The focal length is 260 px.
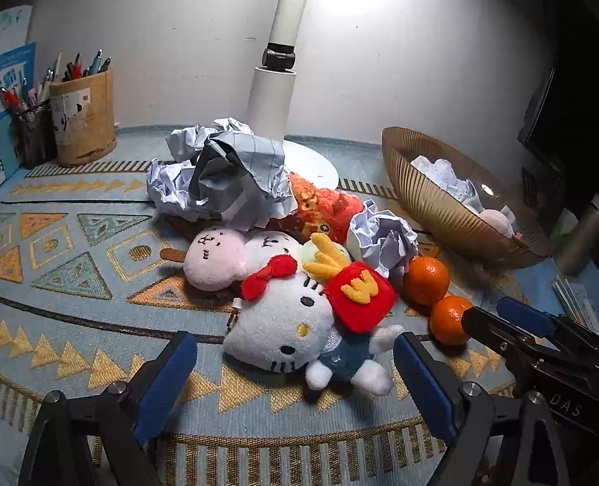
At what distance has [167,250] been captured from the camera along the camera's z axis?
160 millimetres

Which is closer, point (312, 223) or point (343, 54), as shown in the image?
point (312, 223)

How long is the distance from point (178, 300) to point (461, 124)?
0.472 metres

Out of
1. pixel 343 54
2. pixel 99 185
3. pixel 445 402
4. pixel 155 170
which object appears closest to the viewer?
pixel 445 402

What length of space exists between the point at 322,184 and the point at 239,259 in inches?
5.71

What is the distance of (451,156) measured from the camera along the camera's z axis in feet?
1.219

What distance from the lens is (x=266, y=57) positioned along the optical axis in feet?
0.716

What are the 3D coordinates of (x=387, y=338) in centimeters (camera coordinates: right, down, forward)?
(4.5, 4.8, 12.1)

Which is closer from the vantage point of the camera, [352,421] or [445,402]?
[445,402]

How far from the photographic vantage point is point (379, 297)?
0.427ft

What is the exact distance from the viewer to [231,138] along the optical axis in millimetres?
142

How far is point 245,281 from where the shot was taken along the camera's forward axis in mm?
129

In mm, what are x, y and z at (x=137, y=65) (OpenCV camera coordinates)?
(-220, -253, 245)

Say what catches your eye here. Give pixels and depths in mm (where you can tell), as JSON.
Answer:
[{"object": "metal flask", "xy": [585, 236]}, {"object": "pink plush", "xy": [215, 258], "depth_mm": 147}, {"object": "pen cup", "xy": [83, 115]}, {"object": "mat", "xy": [62, 250]}, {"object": "white cat plush", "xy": [283, 321], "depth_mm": 115}]

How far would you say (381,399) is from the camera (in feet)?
0.429

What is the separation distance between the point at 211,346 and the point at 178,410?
1.71 inches

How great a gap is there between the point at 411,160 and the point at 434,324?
29.1cm

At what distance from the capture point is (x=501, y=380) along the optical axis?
14.9cm
